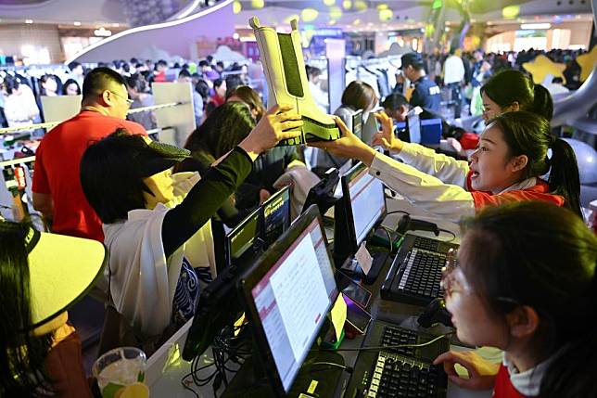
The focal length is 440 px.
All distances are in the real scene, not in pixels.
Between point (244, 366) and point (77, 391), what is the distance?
391 millimetres

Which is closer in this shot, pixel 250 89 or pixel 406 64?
pixel 250 89

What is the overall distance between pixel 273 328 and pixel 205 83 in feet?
19.5

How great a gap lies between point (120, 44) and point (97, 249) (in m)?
9.65

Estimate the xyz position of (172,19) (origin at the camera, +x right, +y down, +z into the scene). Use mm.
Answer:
(-2893, -4120, 10125)

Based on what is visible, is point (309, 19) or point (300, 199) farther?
point (309, 19)

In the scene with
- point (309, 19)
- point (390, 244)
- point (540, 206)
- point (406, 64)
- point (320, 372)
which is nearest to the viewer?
point (540, 206)

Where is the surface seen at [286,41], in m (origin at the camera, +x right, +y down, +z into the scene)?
(-0.03, -0.44, 1.22)

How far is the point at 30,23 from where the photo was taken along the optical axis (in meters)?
8.63

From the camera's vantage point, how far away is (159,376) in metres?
1.14

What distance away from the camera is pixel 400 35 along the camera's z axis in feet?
38.7

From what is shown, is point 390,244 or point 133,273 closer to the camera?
point 133,273

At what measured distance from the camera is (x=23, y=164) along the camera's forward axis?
3094 mm

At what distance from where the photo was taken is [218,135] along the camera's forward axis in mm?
2357

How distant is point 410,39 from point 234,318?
11623 millimetres

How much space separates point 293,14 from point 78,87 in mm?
7162

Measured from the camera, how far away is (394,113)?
4262 millimetres

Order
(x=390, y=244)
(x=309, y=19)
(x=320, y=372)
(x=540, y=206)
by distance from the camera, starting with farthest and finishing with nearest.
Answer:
1. (x=309, y=19)
2. (x=390, y=244)
3. (x=320, y=372)
4. (x=540, y=206)

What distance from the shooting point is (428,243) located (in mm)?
1912

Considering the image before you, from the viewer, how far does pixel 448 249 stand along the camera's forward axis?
187 centimetres

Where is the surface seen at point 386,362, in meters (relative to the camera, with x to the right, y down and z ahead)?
(0.23, 0.43, 1.16)

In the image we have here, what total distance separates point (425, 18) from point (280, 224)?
37.1 feet

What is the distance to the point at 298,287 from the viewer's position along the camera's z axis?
1.00 metres
